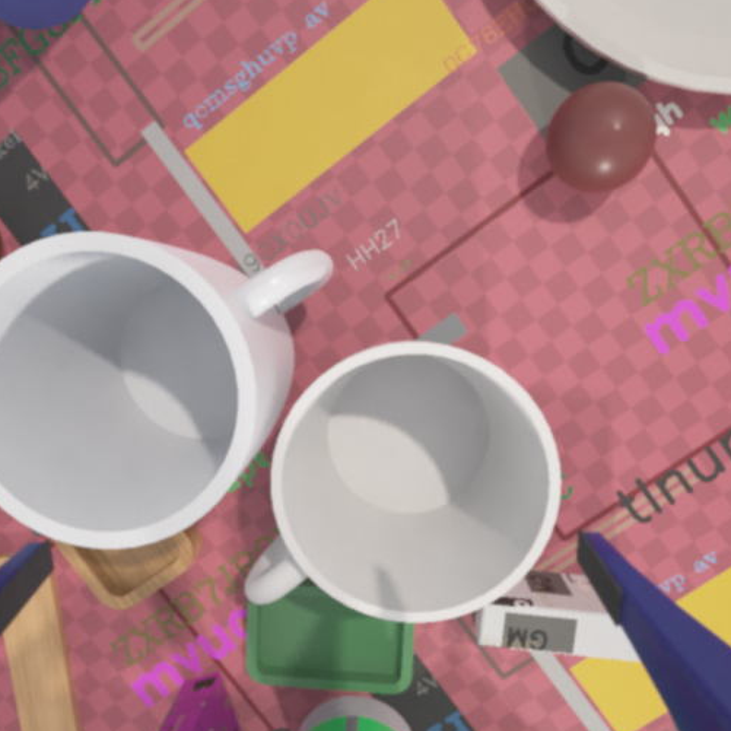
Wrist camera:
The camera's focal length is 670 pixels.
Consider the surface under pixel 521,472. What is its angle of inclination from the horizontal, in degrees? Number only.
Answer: 84
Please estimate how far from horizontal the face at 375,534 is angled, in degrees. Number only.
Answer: 83
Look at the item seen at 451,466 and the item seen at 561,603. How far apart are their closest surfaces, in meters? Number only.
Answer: 0.024
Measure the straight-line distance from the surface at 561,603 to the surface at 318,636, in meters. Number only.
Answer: 0.109
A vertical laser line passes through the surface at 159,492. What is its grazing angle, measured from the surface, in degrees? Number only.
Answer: 1
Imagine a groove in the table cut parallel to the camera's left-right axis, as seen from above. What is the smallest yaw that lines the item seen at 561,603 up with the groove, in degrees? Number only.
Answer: 5
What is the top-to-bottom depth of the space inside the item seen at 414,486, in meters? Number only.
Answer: 0.076
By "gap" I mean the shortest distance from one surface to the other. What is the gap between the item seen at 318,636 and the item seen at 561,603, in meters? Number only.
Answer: 0.024
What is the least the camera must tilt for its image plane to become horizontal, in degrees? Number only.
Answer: 7
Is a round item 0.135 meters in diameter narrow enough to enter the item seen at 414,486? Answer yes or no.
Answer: No
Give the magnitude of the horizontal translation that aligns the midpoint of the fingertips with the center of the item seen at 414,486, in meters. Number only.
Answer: 0.026
